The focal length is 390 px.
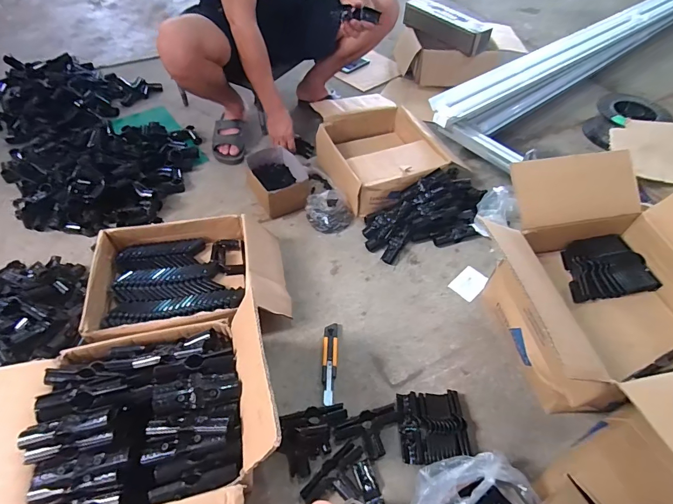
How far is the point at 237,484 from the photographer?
1.960 feet

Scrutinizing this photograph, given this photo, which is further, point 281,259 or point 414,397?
point 281,259

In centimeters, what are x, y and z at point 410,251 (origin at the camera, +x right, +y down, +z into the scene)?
(20.1, -0.2, 107.5)

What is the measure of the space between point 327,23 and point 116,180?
85.8 centimetres

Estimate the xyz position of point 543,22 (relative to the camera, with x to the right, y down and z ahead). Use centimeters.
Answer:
(103.5, -114.9, 199.1)

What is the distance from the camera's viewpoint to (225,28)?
3.751 feet

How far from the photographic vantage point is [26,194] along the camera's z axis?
105.6 cm

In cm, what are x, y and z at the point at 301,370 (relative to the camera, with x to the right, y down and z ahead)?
(-7.6, 25.6, 84.6)

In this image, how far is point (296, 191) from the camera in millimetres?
1107

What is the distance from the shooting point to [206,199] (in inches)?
45.04

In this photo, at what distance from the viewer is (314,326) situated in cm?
91.2

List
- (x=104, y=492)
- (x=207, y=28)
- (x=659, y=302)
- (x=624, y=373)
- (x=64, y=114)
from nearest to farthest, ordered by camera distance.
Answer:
(x=104, y=492), (x=624, y=373), (x=659, y=302), (x=207, y=28), (x=64, y=114)

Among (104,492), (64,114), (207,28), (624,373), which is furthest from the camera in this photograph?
(64,114)

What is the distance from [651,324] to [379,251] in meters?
0.58

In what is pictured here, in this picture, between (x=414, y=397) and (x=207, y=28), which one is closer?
(x=414, y=397)

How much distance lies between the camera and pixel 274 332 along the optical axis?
89.6 cm

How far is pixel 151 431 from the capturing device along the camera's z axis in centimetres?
60.4

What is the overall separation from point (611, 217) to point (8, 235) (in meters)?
1.48

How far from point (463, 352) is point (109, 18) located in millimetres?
2220

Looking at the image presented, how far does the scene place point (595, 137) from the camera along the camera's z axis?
53.38 inches

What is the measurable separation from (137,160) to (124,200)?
0.454ft

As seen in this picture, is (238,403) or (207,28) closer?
(238,403)

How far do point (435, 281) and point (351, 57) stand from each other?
822mm
